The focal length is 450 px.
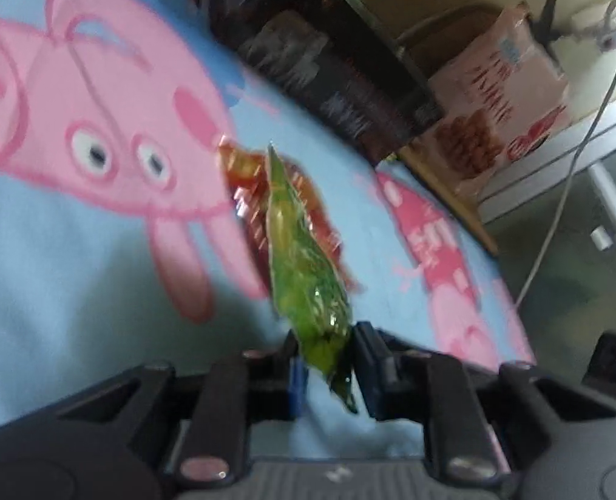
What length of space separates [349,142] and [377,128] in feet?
0.09

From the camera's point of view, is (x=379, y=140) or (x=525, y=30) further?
(x=525, y=30)

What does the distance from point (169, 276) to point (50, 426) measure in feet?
0.29

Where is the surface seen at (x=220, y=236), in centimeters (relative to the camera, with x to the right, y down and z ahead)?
(-3.6, -0.5, 18.4)

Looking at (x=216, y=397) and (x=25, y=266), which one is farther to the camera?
(x=25, y=266)

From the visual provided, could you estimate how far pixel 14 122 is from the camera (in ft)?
0.40

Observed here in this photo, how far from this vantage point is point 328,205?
0.28 m

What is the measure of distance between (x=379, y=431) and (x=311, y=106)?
23.5 cm

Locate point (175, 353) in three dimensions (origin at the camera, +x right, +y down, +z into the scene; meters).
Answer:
(-0.043, 0.034, 0.139)

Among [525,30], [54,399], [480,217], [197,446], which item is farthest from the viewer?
[480,217]

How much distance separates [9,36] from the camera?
12.8cm

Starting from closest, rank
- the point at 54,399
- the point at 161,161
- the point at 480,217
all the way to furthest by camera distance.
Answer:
the point at 54,399 → the point at 161,161 → the point at 480,217

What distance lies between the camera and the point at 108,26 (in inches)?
7.12

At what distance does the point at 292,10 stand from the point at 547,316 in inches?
26.10

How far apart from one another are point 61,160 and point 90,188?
1.4cm

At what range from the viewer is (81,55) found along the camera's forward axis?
0.16 metres

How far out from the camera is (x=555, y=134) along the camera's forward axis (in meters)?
0.74

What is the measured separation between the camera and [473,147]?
555mm

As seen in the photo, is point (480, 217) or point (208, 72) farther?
point (480, 217)

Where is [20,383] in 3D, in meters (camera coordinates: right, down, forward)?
(-0.072, 0.034, 0.093)

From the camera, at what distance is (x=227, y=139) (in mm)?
223

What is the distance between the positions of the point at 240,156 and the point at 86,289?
122 millimetres

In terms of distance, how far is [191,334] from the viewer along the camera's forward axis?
148 mm
